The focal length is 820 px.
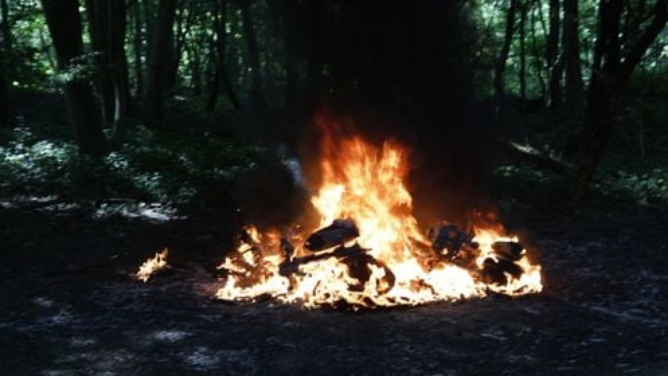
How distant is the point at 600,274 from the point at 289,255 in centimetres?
360

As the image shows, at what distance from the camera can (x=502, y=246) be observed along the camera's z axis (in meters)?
9.05

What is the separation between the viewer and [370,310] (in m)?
8.33

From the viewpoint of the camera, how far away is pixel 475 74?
10666 mm

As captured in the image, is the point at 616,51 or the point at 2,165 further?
the point at 2,165

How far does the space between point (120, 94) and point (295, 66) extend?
6.24 m

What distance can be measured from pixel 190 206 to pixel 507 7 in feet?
48.6

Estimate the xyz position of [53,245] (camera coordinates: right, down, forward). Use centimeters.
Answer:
(-353, 72, 1044)

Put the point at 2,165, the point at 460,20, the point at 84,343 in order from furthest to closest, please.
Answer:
the point at 2,165
the point at 460,20
the point at 84,343

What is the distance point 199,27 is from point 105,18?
1575 cm

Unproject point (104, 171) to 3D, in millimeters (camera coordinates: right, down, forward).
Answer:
(-3704, -265, 13410)

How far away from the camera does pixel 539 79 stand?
23334mm

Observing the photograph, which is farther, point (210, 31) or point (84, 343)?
point (210, 31)

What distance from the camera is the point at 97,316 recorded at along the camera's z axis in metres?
8.11

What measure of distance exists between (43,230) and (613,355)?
750cm

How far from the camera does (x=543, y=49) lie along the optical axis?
965 inches

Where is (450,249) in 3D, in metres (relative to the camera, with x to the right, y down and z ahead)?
(1.32, 0.69, 9.23)

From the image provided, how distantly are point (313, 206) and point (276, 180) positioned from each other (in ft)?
4.37

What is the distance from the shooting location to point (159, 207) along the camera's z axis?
1202 centimetres

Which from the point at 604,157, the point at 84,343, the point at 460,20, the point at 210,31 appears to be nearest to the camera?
the point at 84,343

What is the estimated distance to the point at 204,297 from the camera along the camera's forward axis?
8785 mm

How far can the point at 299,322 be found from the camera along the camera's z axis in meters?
7.96

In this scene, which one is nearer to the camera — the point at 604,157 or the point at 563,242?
the point at 563,242
